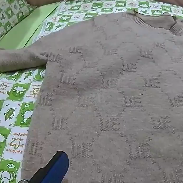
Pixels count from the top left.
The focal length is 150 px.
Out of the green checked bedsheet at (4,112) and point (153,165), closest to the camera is point (153,165).
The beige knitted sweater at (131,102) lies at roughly 0.199 m from the camera.
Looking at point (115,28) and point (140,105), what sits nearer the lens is point (140,105).
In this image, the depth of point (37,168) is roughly 0.151 m.
